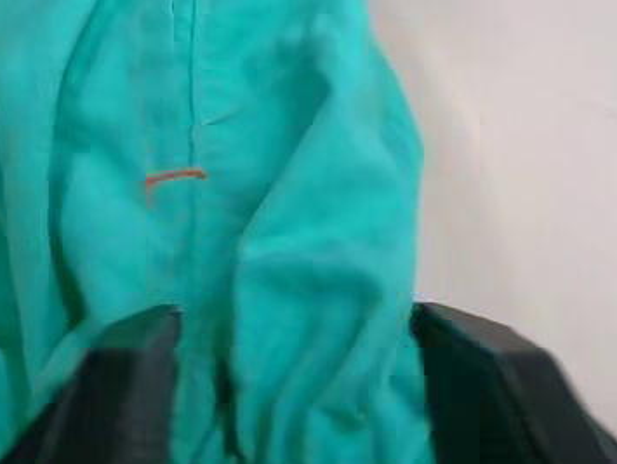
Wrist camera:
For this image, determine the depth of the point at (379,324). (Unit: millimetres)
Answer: 111 mm or so.
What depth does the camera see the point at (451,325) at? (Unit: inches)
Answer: Looks like 3.5 in.
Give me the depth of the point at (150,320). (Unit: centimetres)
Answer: Its depth is about 8.4 cm.
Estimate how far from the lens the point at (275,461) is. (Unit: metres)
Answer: That's 0.105 m.
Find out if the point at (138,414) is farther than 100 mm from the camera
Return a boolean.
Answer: False
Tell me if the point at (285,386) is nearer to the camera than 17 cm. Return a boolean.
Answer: True
